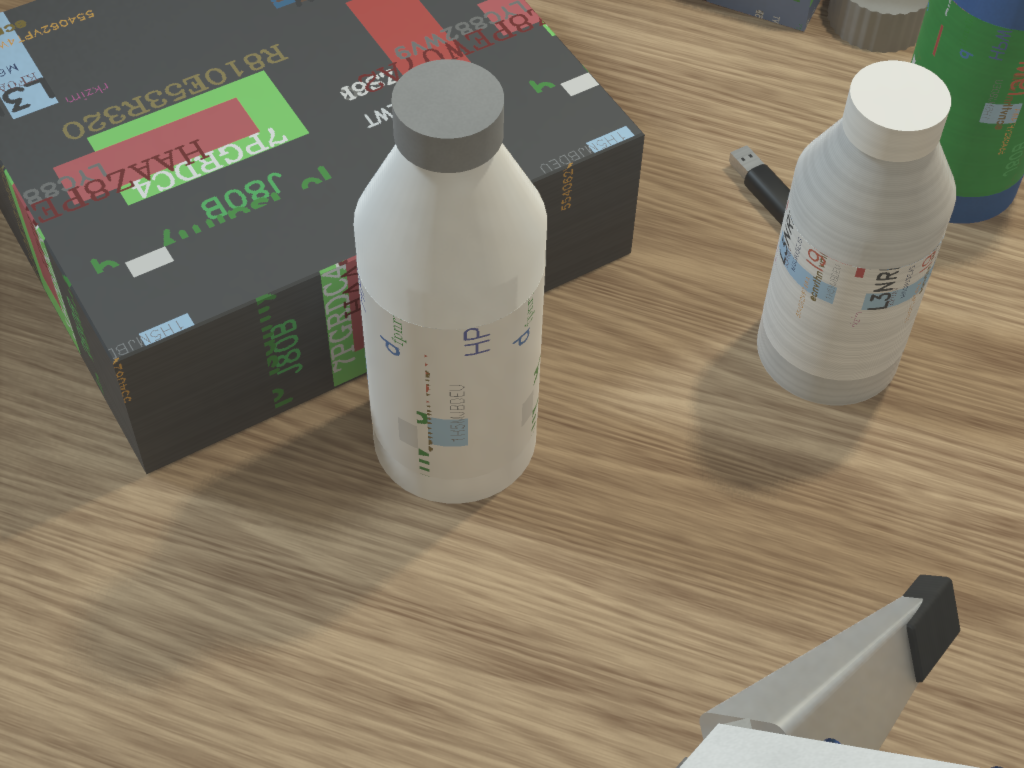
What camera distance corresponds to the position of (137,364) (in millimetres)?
502

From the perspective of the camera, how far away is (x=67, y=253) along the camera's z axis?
520 mm

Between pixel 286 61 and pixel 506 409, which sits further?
pixel 286 61

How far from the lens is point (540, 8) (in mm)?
688

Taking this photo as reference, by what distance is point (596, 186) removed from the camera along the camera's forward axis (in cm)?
56.4

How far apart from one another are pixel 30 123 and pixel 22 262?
6.6 cm

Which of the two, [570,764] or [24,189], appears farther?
[24,189]

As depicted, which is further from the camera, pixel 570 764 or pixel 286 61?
pixel 286 61

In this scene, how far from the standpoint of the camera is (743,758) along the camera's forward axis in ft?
1.03

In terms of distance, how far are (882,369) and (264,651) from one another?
0.753ft

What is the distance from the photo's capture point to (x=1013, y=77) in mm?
559

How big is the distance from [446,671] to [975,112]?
27.2 cm

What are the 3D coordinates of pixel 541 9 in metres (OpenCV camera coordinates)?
(0.013, -0.159, 0.688)

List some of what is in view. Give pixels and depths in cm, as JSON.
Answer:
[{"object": "bottle", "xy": [451, 290], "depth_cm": 45.2}]

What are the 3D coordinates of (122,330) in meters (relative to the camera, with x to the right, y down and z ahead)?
(-0.121, -0.017, 0.502)

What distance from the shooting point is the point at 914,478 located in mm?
551

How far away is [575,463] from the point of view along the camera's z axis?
1.812 ft

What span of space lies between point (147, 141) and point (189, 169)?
2.0 centimetres
